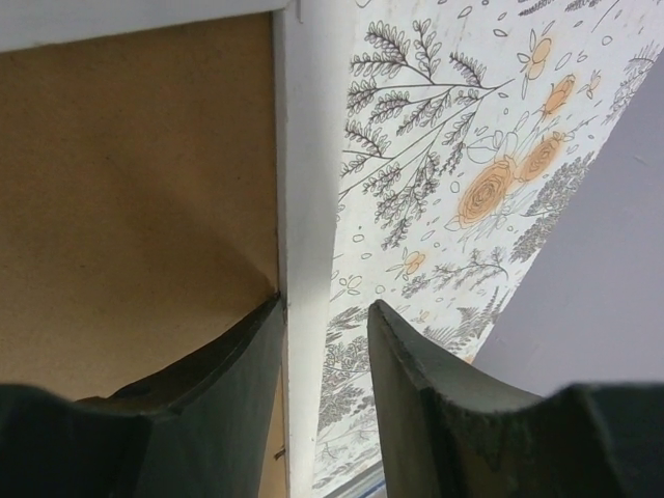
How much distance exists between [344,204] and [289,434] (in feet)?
0.394

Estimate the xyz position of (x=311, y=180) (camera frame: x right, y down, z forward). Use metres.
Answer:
(-0.006, -0.020, 0.131)

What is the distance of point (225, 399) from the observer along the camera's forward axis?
0.256 ft

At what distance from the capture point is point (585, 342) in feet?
1.366

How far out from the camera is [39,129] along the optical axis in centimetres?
8.0

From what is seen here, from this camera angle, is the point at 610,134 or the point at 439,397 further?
the point at 610,134

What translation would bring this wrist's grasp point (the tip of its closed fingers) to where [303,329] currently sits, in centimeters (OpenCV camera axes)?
(-0.7, 1.1, 2.4)

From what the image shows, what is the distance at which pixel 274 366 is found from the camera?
5.75 inches

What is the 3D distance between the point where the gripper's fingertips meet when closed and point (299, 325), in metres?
0.025

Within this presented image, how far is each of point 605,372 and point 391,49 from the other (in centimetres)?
39.9

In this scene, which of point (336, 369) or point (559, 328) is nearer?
point (336, 369)

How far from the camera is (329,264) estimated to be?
162mm

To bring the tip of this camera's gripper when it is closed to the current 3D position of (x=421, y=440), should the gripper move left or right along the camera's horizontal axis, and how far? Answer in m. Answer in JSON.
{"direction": "right", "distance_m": 0.018}

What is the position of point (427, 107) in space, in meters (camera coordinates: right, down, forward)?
(0.035, -0.052, 0.165)

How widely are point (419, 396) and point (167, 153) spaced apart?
0.238 ft

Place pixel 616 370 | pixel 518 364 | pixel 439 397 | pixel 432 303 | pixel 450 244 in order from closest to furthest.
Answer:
pixel 439 397 → pixel 450 244 → pixel 432 303 → pixel 616 370 → pixel 518 364

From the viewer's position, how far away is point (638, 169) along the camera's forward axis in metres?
0.333

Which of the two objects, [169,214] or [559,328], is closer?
[169,214]

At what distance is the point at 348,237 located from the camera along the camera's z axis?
18.6cm

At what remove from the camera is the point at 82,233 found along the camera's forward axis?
0.318 ft

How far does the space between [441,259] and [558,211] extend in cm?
11.6

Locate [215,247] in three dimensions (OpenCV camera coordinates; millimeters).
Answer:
(-33, 0, 125)

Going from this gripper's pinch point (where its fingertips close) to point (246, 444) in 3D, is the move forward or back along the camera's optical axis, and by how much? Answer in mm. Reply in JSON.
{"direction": "back", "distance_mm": 53}

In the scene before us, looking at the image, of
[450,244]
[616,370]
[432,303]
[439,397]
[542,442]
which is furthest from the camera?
[616,370]

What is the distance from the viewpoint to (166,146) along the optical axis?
0.097 metres
